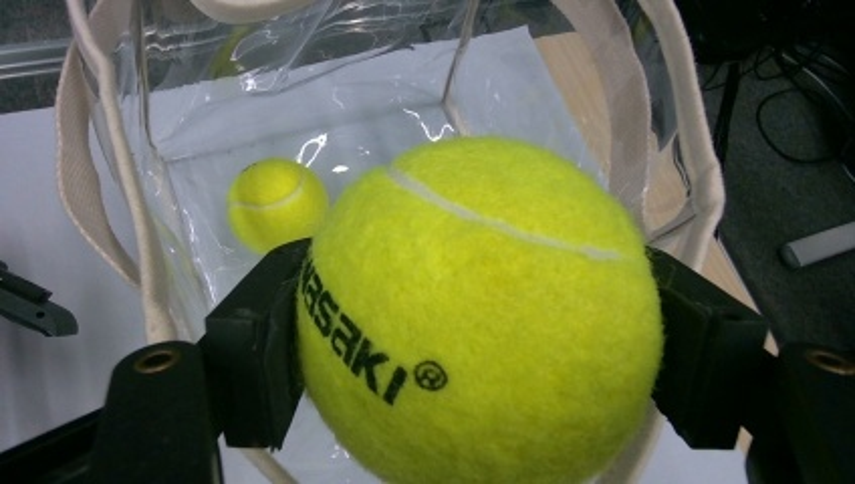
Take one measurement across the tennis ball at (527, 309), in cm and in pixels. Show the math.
Actual size ~ 5.8 cm
Edge pixels: (299, 309), (658, 309)
Size in pixels = 658 - 299 = 359 px
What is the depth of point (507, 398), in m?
0.058
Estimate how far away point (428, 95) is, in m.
0.387
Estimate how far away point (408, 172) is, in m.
0.074
